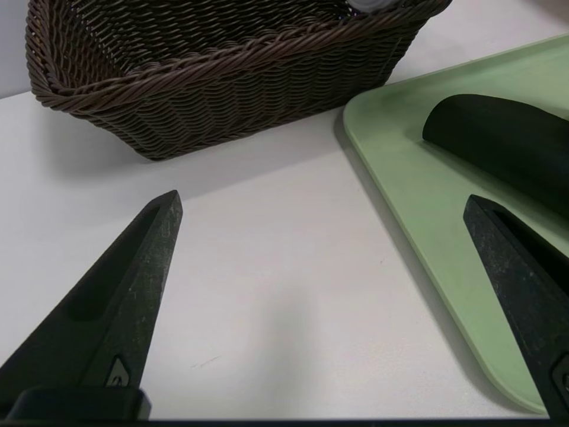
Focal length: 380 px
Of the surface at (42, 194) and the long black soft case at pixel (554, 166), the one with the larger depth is the surface at (42, 194).
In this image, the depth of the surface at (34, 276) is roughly 28.2 centimeters.
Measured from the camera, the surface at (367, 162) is 29.5 centimeters away.
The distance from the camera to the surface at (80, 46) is 32.4 centimeters.
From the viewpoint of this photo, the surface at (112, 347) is 7.3 centimeters away.
